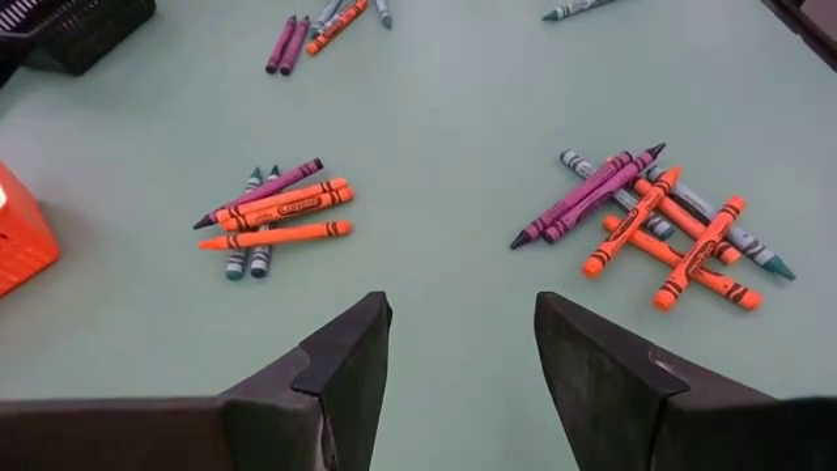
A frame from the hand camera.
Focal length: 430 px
If this photo were printed on clear film and viewed from the back, would the purple wax crayon located at (289, 28) be on the left or right of the orange crayon located at (704, 246)?
Options: left | right

right

If this picture were rotated 90 degrees counterclockwise, which of the purple-pink crayon located at (311, 165) or the purple wax crayon located at (289, 28) would be further left?
Options: the purple wax crayon | the purple-pink crayon

the purple wax crayon

Should I advise someone starting from the orange crayon located at (704, 246) to search to the right in the image for the purple-pink crayon located at (311, 165)?
Options: no | yes

no

Suppose a person claims the orange crayon located at (704, 246) is farther from the lens than the purple wax crayon located at (289, 28). Is that person right or wrong?
Options: right | wrong

wrong

First claim: the purple wax crayon located at (289, 28) is closer to the camera than the orange crayon located at (704, 246). Second claim: the orange crayon located at (704, 246) is closer to the camera than the purple wax crayon located at (289, 28). Which should be accepted, the first claim or the second claim?
Options: the second claim | the first claim

the second claim

